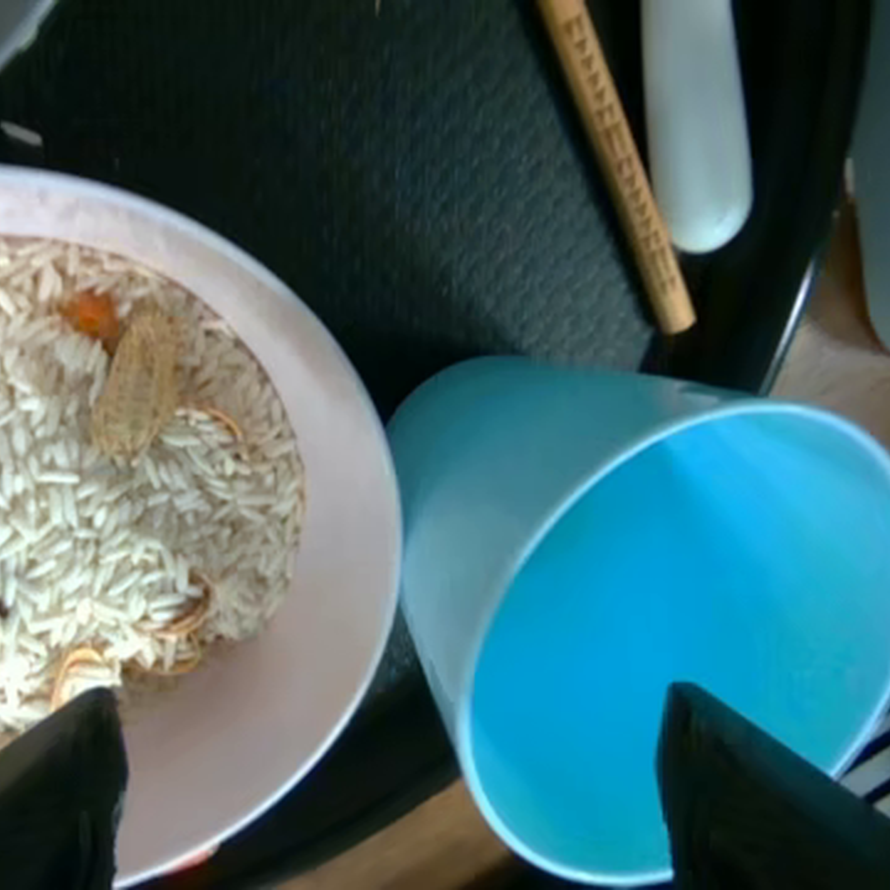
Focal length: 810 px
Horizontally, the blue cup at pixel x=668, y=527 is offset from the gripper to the right.
